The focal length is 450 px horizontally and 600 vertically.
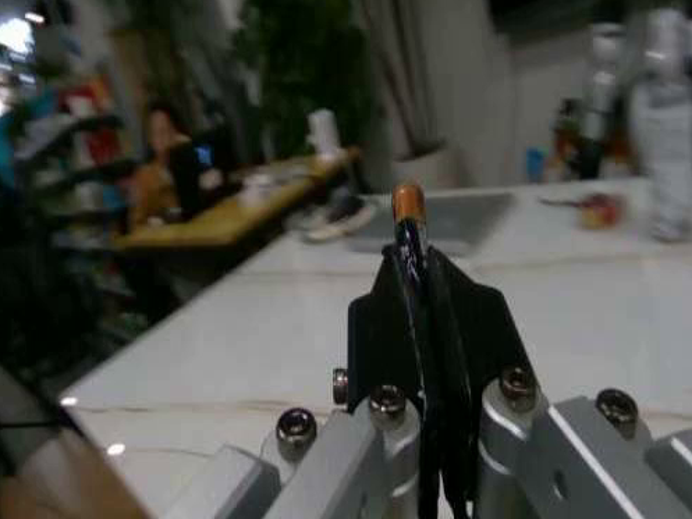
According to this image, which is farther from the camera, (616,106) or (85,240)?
(85,240)

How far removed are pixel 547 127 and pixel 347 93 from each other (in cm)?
127.5

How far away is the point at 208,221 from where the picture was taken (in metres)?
1.92

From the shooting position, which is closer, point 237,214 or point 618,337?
point 618,337

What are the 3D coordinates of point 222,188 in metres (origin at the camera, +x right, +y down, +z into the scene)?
(-0.579, -0.249, 2.161)

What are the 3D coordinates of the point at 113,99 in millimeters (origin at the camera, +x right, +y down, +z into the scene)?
(-1506, -778, 3013)

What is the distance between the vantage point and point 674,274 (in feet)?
1.78

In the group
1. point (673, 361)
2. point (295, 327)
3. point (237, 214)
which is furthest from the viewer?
point (237, 214)

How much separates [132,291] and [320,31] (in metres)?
1.56

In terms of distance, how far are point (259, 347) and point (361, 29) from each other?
246.8 centimetres

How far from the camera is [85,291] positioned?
3310 mm

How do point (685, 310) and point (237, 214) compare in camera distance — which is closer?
point (685, 310)

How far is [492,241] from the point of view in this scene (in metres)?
0.79

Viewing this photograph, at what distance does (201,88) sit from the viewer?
387.8 cm

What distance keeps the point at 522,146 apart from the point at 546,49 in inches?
16.38

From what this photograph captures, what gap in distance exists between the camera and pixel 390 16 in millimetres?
2691

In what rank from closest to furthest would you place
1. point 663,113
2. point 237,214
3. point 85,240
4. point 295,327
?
point 663,113
point 295,327
point 237,214
point 85,240

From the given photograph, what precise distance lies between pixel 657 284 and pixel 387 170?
9.320 ft

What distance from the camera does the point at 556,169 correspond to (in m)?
2.16

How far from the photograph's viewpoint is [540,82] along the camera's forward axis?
7.903 feet

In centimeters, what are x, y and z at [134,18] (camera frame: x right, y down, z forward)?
(-175.3, -149.9, 385.6)

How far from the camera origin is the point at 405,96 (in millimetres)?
2772

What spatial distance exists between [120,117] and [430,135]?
2.01 metres
